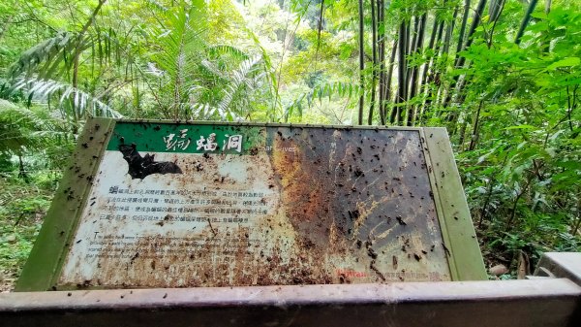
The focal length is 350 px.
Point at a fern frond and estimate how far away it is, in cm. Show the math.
Position in the image: (64, 96)
Opposite edges: (15, 81), (122, 115)
Span in the image = √((122 − 15)² + (115 − 81)²) = 112 px
Real span ≈ 68.7 cm
Distance = focal length × real span ÷ span in the image = 350 × 68.7 ÷ 112 = 214.7 cm
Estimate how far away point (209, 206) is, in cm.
102.6
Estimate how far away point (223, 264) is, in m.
0.945
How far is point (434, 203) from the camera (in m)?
1.058
